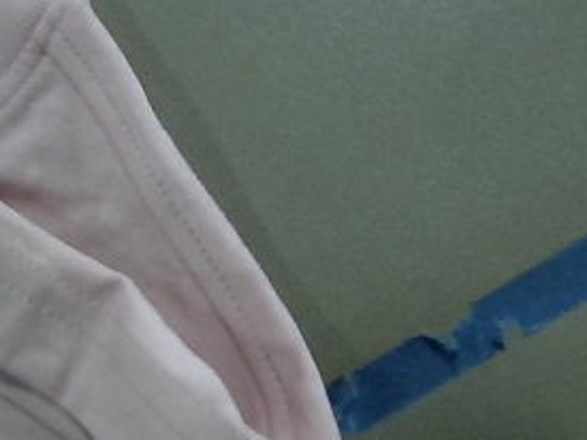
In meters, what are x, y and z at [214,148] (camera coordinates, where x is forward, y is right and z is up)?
(0.193, -0.016, 0.014)

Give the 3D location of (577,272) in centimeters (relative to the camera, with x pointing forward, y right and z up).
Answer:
(17.9, 5.1, -0.9)

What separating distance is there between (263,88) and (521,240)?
0.188 ft

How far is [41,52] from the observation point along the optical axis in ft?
0.652

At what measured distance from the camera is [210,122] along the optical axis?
0.637 ft

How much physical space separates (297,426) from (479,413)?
0.105 feet

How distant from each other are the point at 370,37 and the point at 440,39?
1.4cm

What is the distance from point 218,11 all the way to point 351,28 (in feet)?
0.089

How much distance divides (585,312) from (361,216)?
0.043 metres

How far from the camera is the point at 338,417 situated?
0.584 feet

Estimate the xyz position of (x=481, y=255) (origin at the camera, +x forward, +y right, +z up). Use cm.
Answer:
(18.2, 3.4, -0.6)

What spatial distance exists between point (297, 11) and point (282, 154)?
0.030 metres

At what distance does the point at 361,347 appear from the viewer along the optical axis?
0.593ft

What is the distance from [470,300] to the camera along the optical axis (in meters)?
0.180

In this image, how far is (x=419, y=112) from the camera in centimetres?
19.0

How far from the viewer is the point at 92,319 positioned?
0.181 metres

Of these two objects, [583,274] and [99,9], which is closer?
[583,274]

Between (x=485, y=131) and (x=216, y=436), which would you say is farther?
(x=485, y=131)

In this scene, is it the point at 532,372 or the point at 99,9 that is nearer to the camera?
the point at 532,372

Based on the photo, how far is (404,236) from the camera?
7.26 inches

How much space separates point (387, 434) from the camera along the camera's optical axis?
0.176 m
